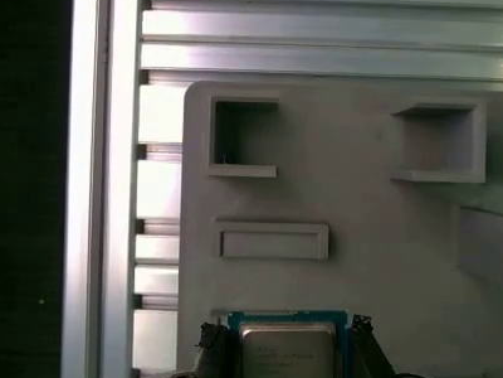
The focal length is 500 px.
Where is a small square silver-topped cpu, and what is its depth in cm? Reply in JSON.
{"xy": [288, 357], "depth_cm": 14.6}
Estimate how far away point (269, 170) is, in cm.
22.2
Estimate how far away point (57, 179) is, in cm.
113.1
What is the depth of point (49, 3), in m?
1.141
